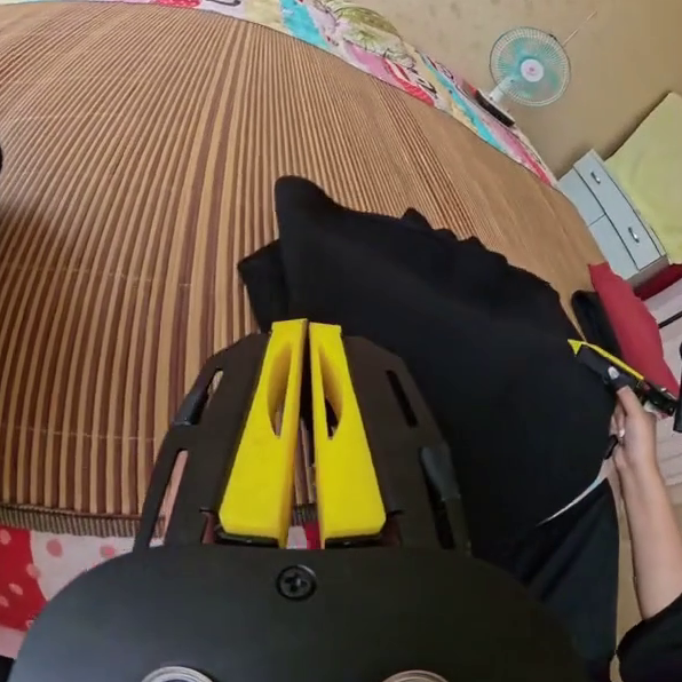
Q1. does the camera sit more than 8 centimeters from point (100, 494)
True or false?
A1. true

Q2. Which one is less deep in the scene, point (583, 172) or point (425, 104)?
A2. point (425, 104)

Q3. Find which of point (65, 306) and point (266, 179) lies farther from the camera.
A3. point (266, 179)

Q4. Tell me how far into the scene point (359, 179) sits, measured from the camera.
A4. around 41.6 centimeters

Q5. Depth reading at point (100, 78)?
A5. around 26.7 centimeters

Q6. how far apart point (583, 172) and point (266, 179)
A6. around 282.7 centimeters

Q7. How long would a straight line from point (65, 306) to point (359, 179) be?
A7. around 38.5 centimeters

Q8. What's the distance between point (425, 104) and point (100, 78)?
A8. around 88.3 centimeters

